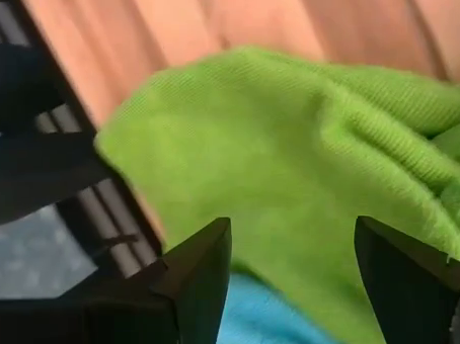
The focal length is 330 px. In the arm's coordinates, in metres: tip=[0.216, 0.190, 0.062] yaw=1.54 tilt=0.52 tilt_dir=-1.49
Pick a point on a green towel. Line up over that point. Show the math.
Green towel: at (342, 123)
Going straight down, the gripper lands at: (344, 176)
Offset right in the image ≈ -0.003 m
Offset up in the image ≈ 0.024 m
Image right, in the arm's axes = (cos(yaw), sin(yaw)) = (cos(1.54), sin(1.54)) = (0.031, 1.000)
Image up, in the arm's axes = (-sin(yaw), cos(yaw)) = (-1.000, 0.031)
Move = offset right × image right + offset up × image up = -0.003 × (0.031, 1.000) + 0.024 × (-1.000, 0.031) = (-0.024, -0.002) m
New position = tip + move = (0.216, 0.190) + (-0.024, -0.002) = (0.192, 0.188) m
Distance to move = √((-0.024)² + (-0.002)²) = 0.024 m
Lined up before the move (within 0.02 m)? 0.024 ≥ 0.02, so no
